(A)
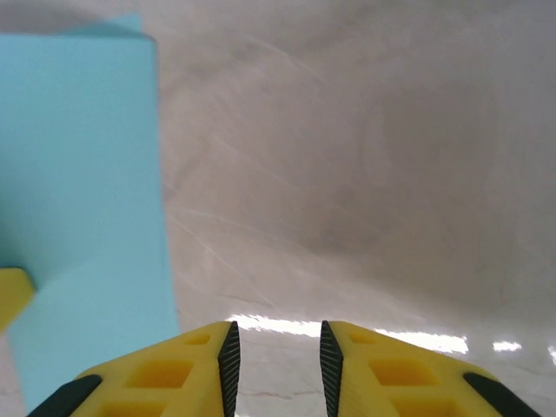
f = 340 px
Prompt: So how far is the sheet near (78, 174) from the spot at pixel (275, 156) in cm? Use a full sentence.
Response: The straight-line distance between the sheet near (78, 174) and the spot at pixel (275, 156) is 9.3 cm.

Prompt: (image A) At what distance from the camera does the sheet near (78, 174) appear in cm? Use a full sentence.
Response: Judging by eye, the sheet near (78, 174) is 14.7 cm from the camera.

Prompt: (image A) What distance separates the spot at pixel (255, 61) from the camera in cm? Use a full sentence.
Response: The spot at pixel (255, 61) has a depth from the camera of 10.6 cm.

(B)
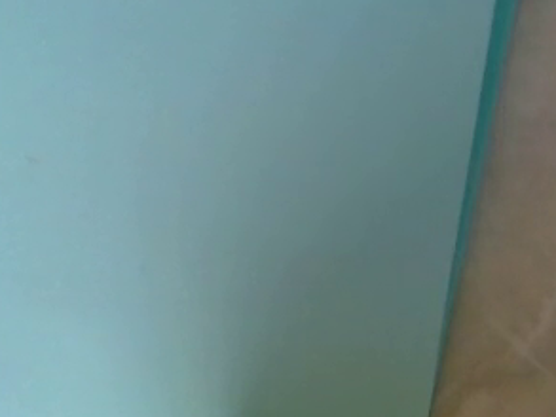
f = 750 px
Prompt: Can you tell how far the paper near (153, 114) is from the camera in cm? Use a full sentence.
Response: From where the picture was taken, the paper near (153, 114) is about 7.7 cm away.

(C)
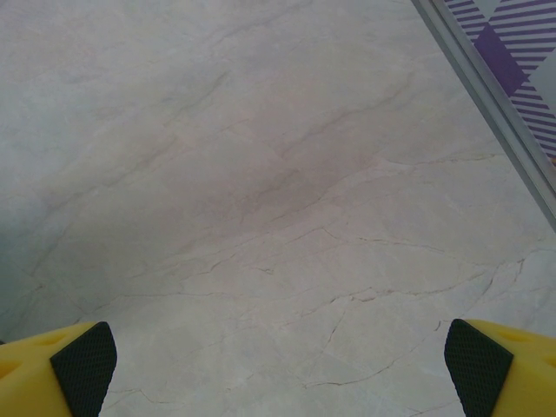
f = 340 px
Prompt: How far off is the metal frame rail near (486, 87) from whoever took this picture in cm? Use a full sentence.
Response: The range from the camera to the metal frame rail near (486, 87) is 38.7 cm.

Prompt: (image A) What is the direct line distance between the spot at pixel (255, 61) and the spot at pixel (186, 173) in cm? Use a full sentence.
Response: The distance of the spot at pixel (255, 61) from the spot at pixel (186, 173) is about 4.6 cm.

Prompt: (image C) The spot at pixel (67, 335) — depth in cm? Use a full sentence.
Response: The spot at pixel (67, 335) is at a depth of 8.1 cm.

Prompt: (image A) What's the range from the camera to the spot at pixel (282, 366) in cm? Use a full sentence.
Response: The spot at pixel (282, 366) has a depth from the camera of 12.8 cm.

